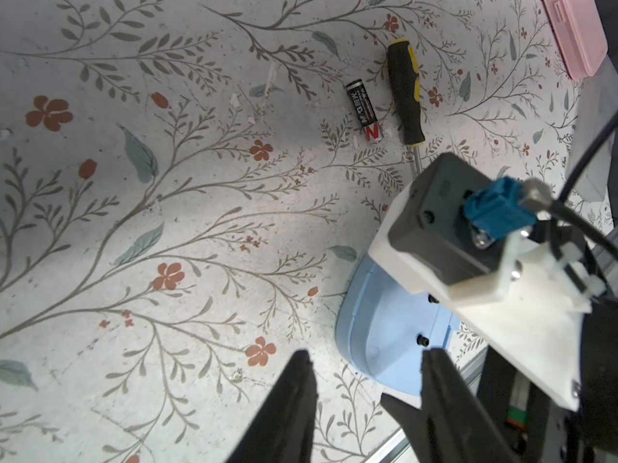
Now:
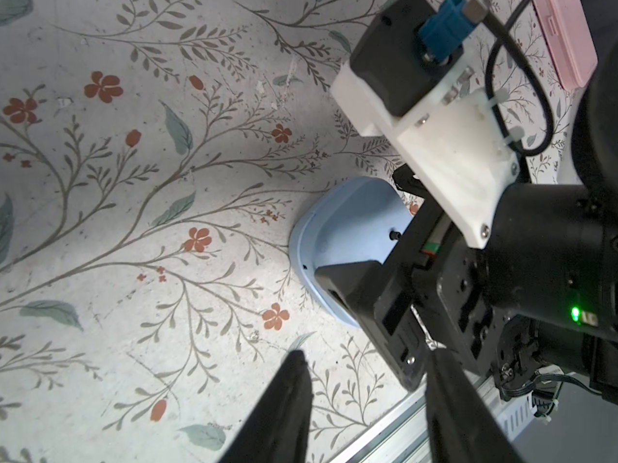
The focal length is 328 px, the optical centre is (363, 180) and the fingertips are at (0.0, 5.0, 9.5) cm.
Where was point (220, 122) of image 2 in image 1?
[190, 143]
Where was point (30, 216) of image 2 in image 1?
out of view
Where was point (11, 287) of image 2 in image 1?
out of view
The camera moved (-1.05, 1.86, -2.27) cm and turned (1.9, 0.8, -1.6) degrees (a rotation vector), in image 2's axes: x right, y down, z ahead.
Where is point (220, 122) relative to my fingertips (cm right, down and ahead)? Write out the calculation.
Same point in image 1: (190, 143)
Lens distortion: small
Without the rotation = (190, 143) rotated by (-1.9, -0.8, 1.6) degrees = (186, 149)
Disparity in x = 186 − 220 = -34 px
Pixels from centre = 186 − 363 = -177 px
Depth = (focal length × move right − pixels from centre × move ahead) / disparity = (328 × (-1.05) − (-177) × (-2.27)) / (-34) = (-344.4 − 401.79) / (-34) = -746.19 / (-34) = 21.9 cm
Right of the camera ≈ -9.6 cm
Down from the camera ≈ -3.6 cm
From the fingertips = (right, down, depth) − fingertips = (-9.6, -3.6, 21.9) − (0.0, 5.0, 9.5) = (-9.6, -8.6, 12.4) cm
Between the fingers? no
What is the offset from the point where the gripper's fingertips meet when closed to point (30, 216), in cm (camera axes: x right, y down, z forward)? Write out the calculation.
Same point in image 1: out of view, so can't triangulate
Estimated depth ≈ 15.9 cm
Right of the camera ≈ -16.2 cm
Down from the camera ≈ 1.6 cm
From the fingertips = (right, down, depth) − fingertips = (-16.2, 1.6, 15.9) − (0.0, 5.0, 9.5) = (-16.2, -3.4, 6.4) cm
Between the fingers? no
